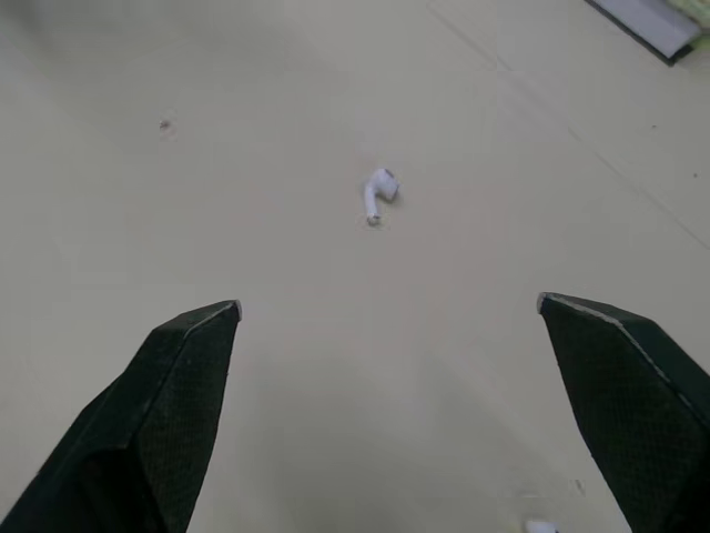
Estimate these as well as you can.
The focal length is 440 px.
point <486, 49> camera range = 13.4 in
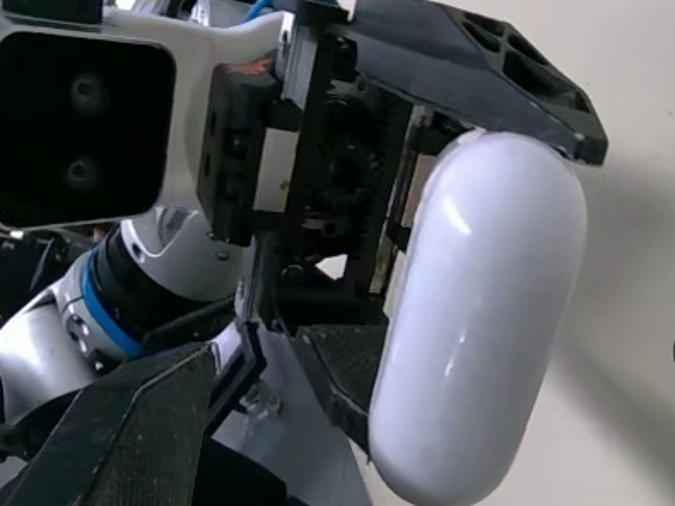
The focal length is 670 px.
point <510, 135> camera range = 3.3 in
